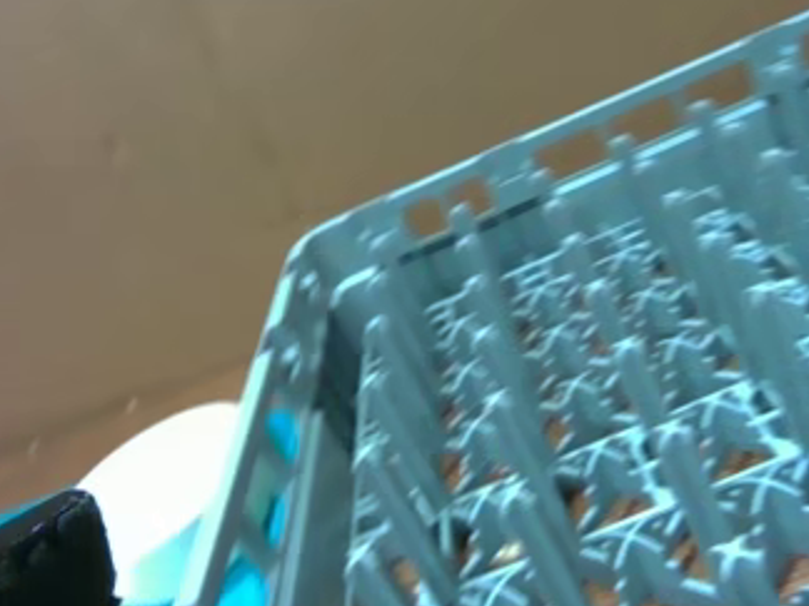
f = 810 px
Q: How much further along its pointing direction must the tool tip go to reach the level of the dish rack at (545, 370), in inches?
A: Approximately 12.5 in
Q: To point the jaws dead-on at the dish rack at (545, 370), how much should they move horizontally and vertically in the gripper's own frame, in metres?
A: Right 0.028 m and down 0.187 m
